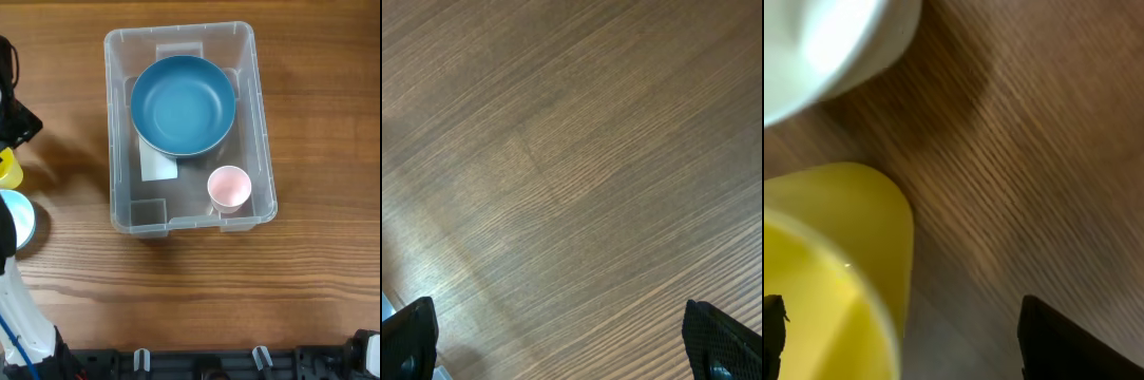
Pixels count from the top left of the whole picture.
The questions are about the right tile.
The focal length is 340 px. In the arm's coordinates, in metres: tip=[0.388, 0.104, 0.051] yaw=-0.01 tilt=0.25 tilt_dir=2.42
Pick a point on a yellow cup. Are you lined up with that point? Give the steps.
Yellow cup: at (776, 276)
Going straight down, the gripper lands at: (900, 312)
Offset right in the image ≈ -0.060 m
Offset up in the image ≈ -0.017 m, ignoring height (the point only appears above the landing spot because of the viewpoint)
Image right, in the arm's axes = (cos(yaw), sin(yaw)) = (cos(-0.01), sin(-0.01)) = (1.000, -0.010)
Image up, in the arm's axes = (-sin(yaw), cos(yaw)) = (0.010, 1.000)
Move = offset right × image right + offset up × image up = -0.060 × (1.000, -0.010) + (-0.017) × (0.010, 1.000) = (-0.060, -0.016) m
Target = tip + move = (0.388, 0.104) + (-0.060, -0.016) = (0.328, 0.088) m
Distance to move = √((-0.060)² + (-0.016)²) = 0.062 m
Lined up (within 0.02 m)? 0.062 ≥ 0.02, so no
